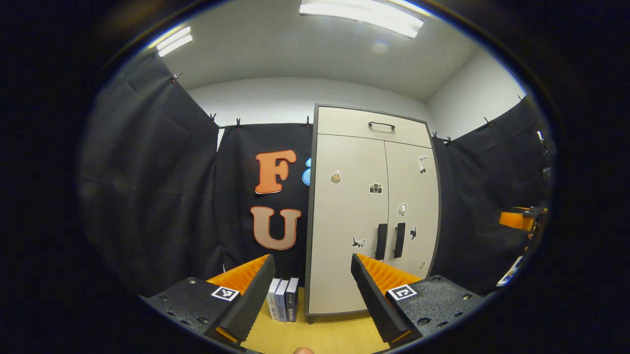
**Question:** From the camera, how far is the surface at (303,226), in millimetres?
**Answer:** About 928 millimetres.

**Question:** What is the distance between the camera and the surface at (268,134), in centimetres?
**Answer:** Estimated at 107.9 centimetres.

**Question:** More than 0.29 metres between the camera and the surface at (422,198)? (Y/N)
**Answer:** Y

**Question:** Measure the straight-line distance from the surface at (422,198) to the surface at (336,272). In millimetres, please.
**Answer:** My estimate is 430 millimetres.

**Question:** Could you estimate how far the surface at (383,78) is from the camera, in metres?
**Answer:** Its depth is about 1.658 metres.

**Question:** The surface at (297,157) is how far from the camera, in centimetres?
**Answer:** About 103.4 centimetres from the camera.

